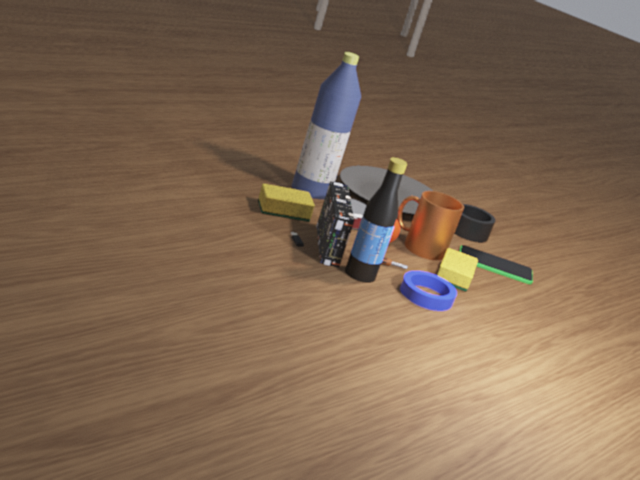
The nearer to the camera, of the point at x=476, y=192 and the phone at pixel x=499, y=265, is the phone at pixel x=499, y=265.
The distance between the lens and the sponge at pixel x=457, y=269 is 1.74 metres.
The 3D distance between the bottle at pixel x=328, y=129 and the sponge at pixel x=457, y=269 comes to 0.40 metres.
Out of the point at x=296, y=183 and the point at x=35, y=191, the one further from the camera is the point at x=296, y=183.
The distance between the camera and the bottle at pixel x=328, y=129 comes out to 1.89 metres.
